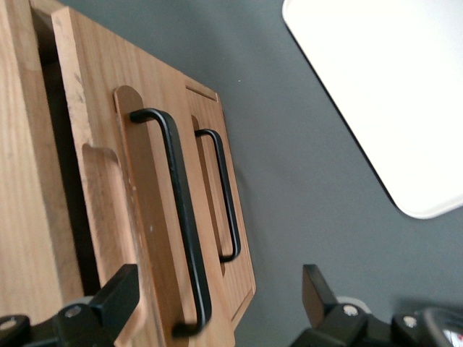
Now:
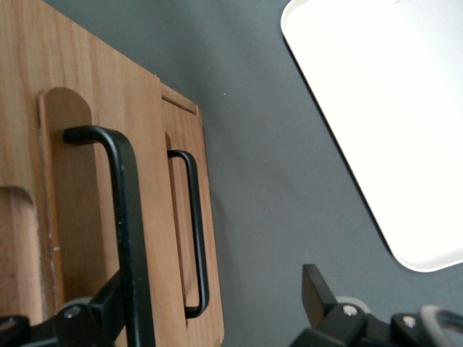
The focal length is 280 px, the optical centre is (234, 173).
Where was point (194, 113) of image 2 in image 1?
[215, 100]
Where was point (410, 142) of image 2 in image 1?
[406, 106]
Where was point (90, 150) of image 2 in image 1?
[145, 126]
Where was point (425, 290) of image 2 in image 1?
[427, 235]
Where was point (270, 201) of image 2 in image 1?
[286, 170]
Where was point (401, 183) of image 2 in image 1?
[399, 143]
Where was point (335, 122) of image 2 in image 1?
[337, 95]
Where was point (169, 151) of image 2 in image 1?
[197, 131]
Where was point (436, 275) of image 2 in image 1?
[437, 220]
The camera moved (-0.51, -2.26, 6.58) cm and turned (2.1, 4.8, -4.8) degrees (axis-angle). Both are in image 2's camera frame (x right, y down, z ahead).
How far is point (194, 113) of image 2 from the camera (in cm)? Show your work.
Match in image 1: (215, 100)
Lens distortion: small
Corrected for the turn = (215, 100) rotated by (-2.1, -4.8, 4.8) degrees = (197, 108)
Disparity in y = 108 - 113 = -5 px, too small to triangulate
Depth by eye: about 39.4 cm
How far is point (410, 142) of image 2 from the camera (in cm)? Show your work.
Match in image 1: (406, 106)
Lens distortion: small
Corrected for the turn = (406, 106) rotated by (-2.1, -4.8, 4.8) degrees = (378, 132)
Disparity in x = 378 - 410 = -32 px
Pixels from centre = 378 - 234 = 144 px
Depth = (focal length * move right - pixels from centre * move ahead) / disparity = (280 * (-0.51) - 144 * 6.58) / (-32) = (-142.8 - 947.52) / (-32) = -1090.32 / (-32) = 34.1 cm
